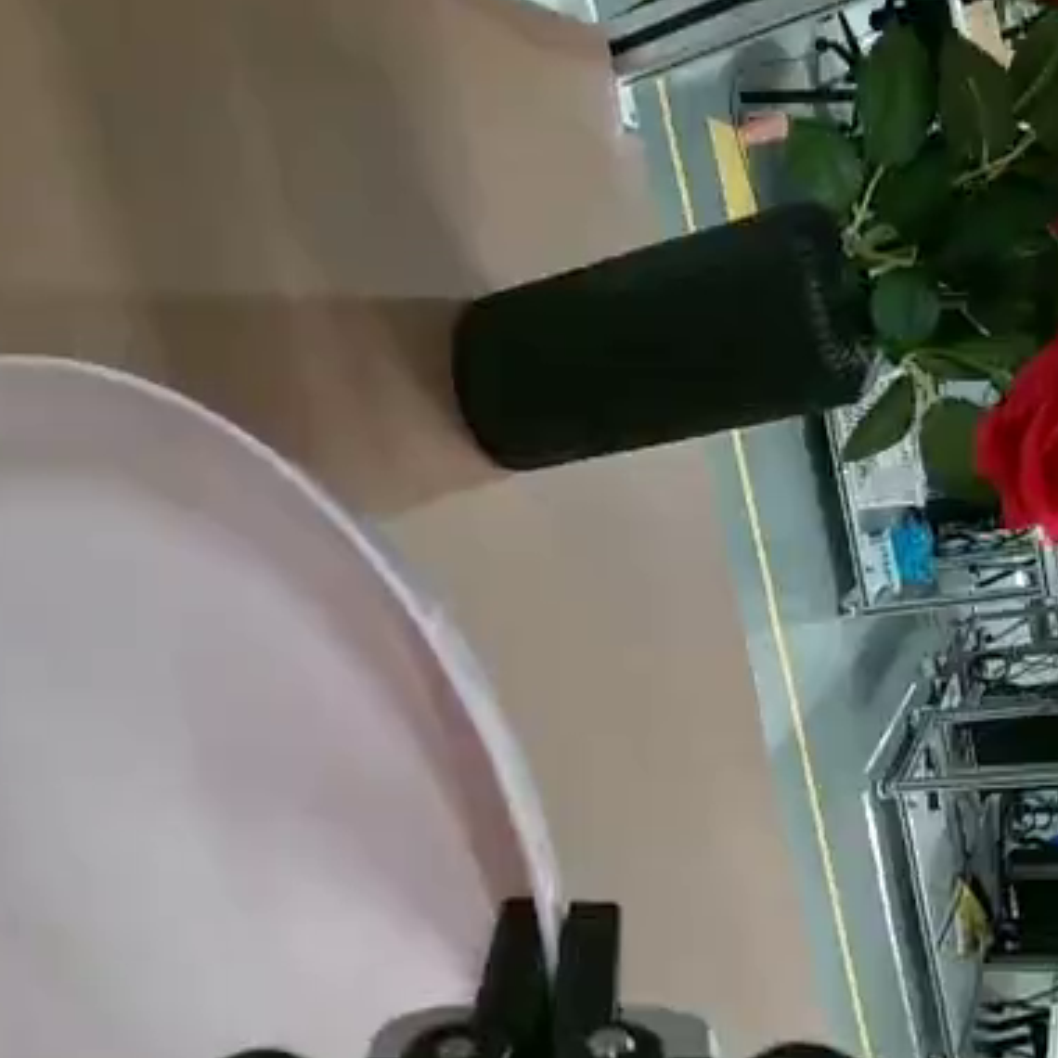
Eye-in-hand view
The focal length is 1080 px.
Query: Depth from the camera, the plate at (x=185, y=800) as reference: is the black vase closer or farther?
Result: farther
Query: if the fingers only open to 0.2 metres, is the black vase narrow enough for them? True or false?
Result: true
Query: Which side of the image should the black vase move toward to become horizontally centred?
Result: left
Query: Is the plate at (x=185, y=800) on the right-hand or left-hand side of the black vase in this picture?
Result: left
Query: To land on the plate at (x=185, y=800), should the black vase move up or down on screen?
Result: down
